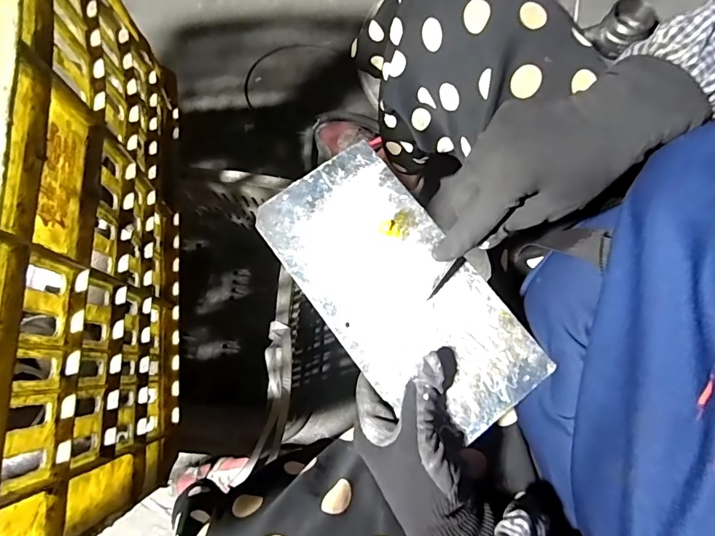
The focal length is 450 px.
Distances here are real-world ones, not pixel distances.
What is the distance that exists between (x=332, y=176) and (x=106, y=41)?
9.37 inches

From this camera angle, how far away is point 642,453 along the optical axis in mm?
211

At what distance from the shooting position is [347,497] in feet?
1.086

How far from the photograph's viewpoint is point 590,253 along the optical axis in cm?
33.9

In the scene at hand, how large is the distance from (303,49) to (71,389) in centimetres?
80.5

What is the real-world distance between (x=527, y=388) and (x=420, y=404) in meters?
0.087

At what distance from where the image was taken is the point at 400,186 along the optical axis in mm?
376

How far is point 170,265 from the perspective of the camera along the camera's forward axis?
0.505 metres

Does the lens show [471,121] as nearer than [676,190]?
No

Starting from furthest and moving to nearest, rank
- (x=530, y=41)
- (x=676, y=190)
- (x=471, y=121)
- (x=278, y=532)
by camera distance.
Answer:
(x=471, y=121) → (x=530, y=41) → (x=278, y=532) → (x=676, y=190)

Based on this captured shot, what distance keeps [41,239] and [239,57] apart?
29.10 inches

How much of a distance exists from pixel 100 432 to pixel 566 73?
48.4 cm

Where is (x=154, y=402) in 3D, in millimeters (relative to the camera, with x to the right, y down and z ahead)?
(-210, 138, 458)

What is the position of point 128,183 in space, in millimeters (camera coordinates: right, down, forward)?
(-198, -73, 383)

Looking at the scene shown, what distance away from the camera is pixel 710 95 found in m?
0.266

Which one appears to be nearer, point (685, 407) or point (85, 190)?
point (685, 407)

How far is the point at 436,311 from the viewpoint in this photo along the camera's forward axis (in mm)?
348

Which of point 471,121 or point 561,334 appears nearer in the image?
point 561,334

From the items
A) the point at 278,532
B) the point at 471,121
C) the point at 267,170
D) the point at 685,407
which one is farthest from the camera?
the point at 267,170

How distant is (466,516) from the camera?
300 millimetres

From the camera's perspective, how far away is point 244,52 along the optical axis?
88.9 centimetres

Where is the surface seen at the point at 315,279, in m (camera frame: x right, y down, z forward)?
(-0.033, 0.009, 0.349)

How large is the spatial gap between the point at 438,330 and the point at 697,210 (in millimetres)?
175
